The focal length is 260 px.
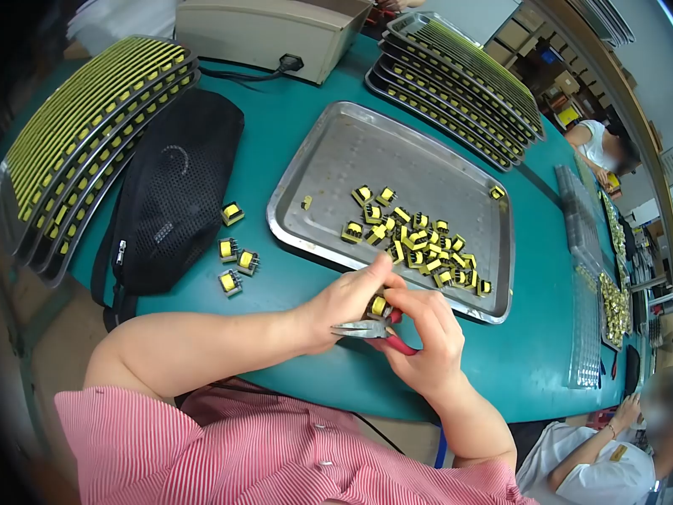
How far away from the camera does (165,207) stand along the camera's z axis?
206 mm

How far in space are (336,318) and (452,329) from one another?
0.104 metres

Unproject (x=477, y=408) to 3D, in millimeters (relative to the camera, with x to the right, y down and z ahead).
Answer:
(148, 169, 209)

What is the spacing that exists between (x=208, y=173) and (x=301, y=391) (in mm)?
248

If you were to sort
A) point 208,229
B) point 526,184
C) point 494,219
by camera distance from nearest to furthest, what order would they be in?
1. point 208,229
2. point 494,219
3. point 526,184

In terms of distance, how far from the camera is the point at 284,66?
1.094 feet

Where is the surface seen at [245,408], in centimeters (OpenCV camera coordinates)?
(-14.0, 22.8, 31.4)

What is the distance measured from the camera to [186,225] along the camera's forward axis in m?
0.218

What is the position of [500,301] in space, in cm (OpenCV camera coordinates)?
(26.6, 8.0, 35.3)

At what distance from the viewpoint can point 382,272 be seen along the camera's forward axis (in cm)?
21.2

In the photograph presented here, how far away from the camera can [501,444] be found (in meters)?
0.206

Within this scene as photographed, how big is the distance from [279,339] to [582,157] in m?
1.815

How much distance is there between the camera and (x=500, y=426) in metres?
0.214

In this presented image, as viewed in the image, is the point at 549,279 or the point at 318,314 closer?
the point at 318,314

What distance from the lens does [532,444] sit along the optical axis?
18.13 inches

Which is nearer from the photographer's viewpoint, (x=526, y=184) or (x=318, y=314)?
(x=318, y=314)

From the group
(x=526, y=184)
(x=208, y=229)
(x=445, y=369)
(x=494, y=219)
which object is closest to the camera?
(x=445, y=369)

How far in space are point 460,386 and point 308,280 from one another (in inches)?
7.99

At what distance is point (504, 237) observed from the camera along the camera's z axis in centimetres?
39.3

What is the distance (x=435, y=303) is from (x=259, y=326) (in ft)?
0.497

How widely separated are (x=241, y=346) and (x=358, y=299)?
0.334 feet

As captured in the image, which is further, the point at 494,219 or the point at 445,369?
the point at 494,219

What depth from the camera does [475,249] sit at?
0.376m
